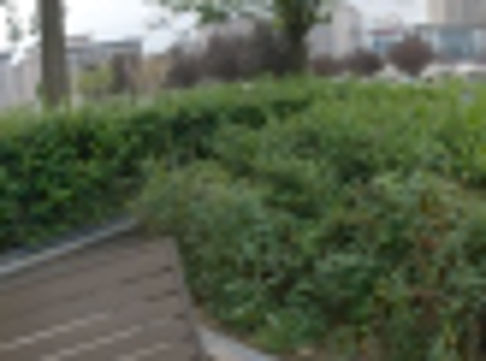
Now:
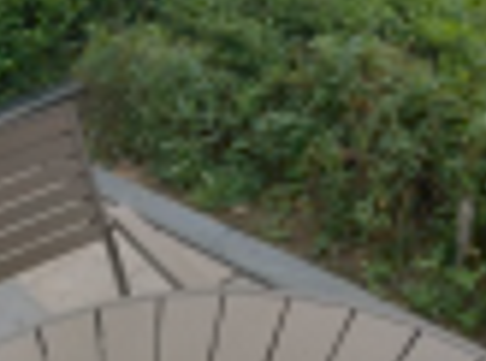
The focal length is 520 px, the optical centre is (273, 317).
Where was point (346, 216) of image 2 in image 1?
[416, 353]
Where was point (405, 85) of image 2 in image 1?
[469, 220]
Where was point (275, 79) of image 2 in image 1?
[335, 220]
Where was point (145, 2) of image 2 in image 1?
[195, 140]
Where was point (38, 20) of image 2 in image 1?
[91, 152]
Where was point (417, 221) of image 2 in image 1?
[485, 354]
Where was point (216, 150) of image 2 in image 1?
[278, 293]
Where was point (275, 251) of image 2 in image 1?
out of view
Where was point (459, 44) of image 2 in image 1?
out of view
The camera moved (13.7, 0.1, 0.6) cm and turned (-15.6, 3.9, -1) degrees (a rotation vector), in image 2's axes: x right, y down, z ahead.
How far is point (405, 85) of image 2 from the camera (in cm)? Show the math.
Match in image 1: (469, 220)
Lens distortion: too large to triangulate
Depth by eye ≈ 166.9 cm
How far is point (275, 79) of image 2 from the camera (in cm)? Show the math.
Match in image 1: (335, 220)
Lens distortion: too large to triangulate
Depth by eye ≈ 215.5 cm
